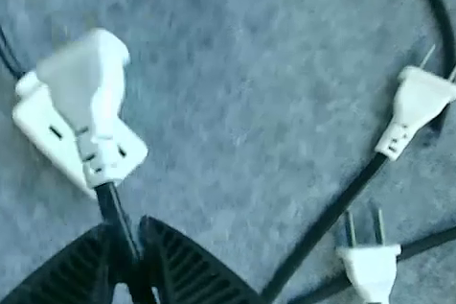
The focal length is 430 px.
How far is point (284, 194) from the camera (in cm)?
18.8
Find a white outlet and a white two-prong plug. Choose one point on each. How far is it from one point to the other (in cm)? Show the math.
White outlet: pixel (36, 117), depth ≈ 16.3 cm
White two-prong plug: pixel (371, 264), depth ≈ 17.8 cm
Gap across the image ≈ 14.5 cm
Depth gap = 17.8 - 16.3 = 1.5 cm
Total distance = sqrt(gap across the image^2 + depth gap^2) = sqrt(14.5^2 + 1.5^2) = 14.6 cm
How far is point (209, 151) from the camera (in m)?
0.19
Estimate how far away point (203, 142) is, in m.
0.19
